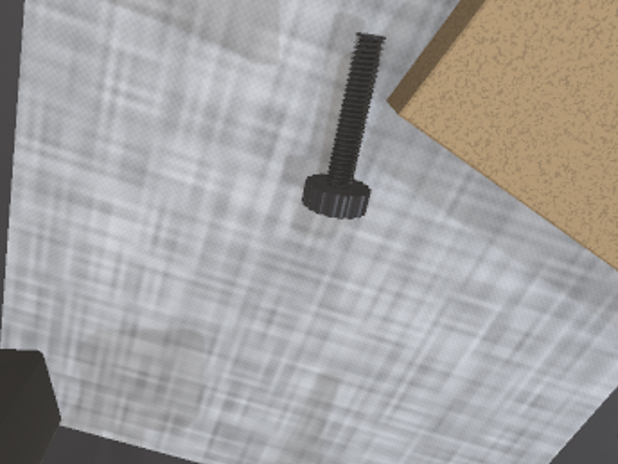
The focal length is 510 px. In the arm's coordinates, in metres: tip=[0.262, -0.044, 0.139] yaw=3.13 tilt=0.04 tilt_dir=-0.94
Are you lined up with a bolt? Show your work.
Bolt: at (338, 184)
Where the gripper would land: (310, 163)
Gap right in the picture ≈ 0.010 m
Gap up in the picture ≈ -0.003 m
Picture right, in the arm's axes = (cos(yaw), sin(yaw)) = (cos(3.13), sin(3.13)) = (-1.000, 0.012)
Picture up, in the arm's axes = (-sin(yaw), cos(yaw)) = (-0.012, -1.000)
Move = gap right × picture right + gap up × picture up = 0.010 × (-1.000, 0.012) + (-0.003) × (-0.012, -1.000) = (-0.010, 0.003) m
Target = tip + move = (0.262, -0.044) + (-0.010, 0.003) = (0.252, -0.041) m
Distance to move = √((-0.010)² + 0.003²) = 0.010 m
Lined up (within 0.02 m)? 0.010 < 0.02, so yes
